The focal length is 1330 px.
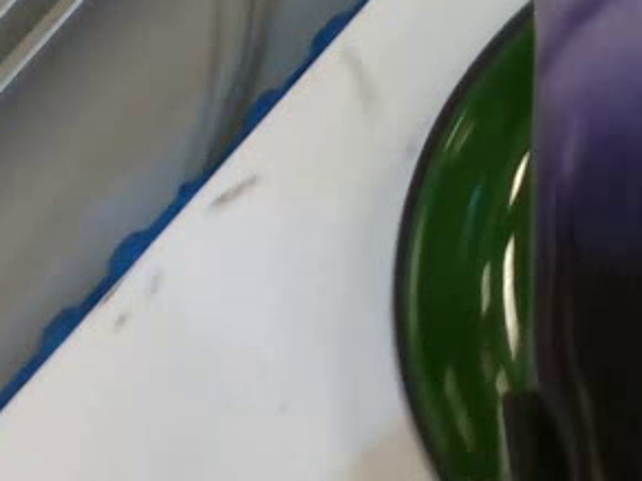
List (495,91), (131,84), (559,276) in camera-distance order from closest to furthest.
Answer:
(559,276), (495,91), (131,84)

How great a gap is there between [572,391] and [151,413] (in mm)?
283

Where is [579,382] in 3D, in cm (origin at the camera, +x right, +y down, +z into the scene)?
(3.1, 1.7, 15.8)

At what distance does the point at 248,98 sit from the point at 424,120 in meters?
0.431

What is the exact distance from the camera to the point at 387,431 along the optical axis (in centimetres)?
40.0

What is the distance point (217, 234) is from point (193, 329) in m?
0.032

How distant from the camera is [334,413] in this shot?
40.7 cm

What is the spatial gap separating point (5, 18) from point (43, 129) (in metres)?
0.171

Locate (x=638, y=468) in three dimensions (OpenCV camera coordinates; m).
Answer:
(0.037, 0.027, 0.154)

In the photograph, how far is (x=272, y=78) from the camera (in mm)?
845

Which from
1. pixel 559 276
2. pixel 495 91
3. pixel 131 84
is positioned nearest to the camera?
pixel 559 276

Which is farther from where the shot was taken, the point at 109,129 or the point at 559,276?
the point at 109,129

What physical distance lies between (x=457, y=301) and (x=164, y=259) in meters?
0.106

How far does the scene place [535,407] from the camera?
0.166 meters

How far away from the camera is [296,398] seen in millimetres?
412

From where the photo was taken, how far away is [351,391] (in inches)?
16.00

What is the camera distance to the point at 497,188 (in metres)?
0.392

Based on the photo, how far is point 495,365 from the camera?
386mm

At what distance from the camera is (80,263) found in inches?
30.79

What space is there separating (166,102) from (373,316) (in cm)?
39.6

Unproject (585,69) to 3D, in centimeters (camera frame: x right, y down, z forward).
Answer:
(3.2, -2.1, 16.1)

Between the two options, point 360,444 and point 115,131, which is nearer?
point 360,444

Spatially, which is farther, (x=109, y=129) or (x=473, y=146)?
(x=109, y=129)
